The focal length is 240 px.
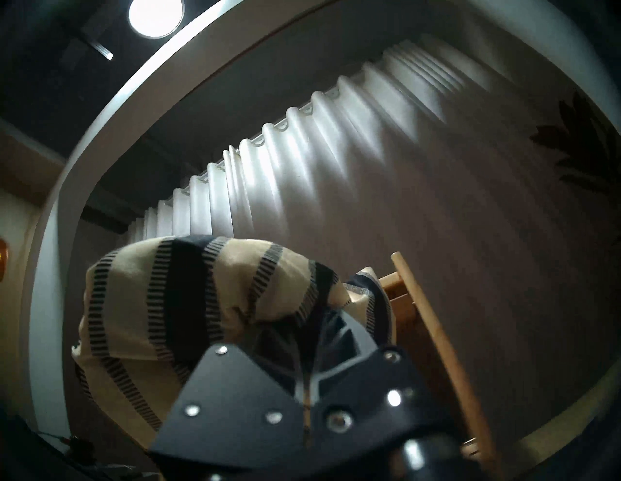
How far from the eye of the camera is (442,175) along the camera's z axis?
1.139 m

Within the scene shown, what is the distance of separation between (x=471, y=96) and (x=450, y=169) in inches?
21.69

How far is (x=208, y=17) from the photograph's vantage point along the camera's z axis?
951 millimetres

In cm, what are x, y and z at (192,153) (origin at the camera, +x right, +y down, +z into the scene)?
(-194.2, -145.8, 385.1)

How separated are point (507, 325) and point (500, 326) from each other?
0.028 metres

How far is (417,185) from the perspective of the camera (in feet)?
3.846

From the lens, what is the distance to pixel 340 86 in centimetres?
170.8

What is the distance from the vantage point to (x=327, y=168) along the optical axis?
1483mm

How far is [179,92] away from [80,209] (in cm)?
112.3

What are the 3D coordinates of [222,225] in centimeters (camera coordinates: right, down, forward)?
(-59.6, -9.1, 164.1)

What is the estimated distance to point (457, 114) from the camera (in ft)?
3.954

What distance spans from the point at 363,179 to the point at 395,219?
0.327 metres

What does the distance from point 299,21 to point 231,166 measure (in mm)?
2489

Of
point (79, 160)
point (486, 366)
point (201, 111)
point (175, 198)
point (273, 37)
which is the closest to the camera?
point (486, 366)

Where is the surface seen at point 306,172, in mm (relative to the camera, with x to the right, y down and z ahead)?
(-5, -437, 1542)

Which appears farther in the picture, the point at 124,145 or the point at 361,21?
the point at 361,21

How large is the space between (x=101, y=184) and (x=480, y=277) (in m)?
3.626

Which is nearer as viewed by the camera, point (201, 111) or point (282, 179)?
point (282, 179)

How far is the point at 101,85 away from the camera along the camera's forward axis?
6.716 feet

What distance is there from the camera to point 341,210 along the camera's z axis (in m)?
1.346

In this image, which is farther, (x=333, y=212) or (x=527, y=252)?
(x=333, y=212)

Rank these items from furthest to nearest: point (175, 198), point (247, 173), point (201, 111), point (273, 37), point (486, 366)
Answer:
point (201, 111) > point (273, 37) > point (175, 198) > point (247, 173) > point (486, 366)

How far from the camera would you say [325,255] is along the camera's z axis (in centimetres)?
128.0
